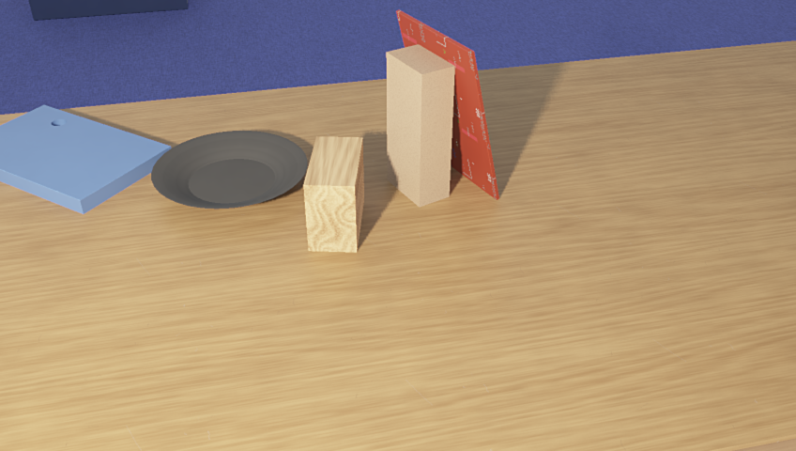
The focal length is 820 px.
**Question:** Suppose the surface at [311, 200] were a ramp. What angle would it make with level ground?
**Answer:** Roughly 90 deg.

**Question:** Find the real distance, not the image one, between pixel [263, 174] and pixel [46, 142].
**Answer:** Roughly 0.242 metres.

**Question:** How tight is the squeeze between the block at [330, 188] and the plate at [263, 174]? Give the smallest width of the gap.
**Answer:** Roughly 0.019 metres.

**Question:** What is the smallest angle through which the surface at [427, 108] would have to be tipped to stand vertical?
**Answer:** Roughly 0 deg.

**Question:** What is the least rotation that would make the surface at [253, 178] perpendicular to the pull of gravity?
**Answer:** Roughly 0 deg.

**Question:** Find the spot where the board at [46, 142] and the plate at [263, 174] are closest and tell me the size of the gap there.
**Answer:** Roughly 0.010 metres.

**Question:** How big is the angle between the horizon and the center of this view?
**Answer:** Roughly 34 deg.

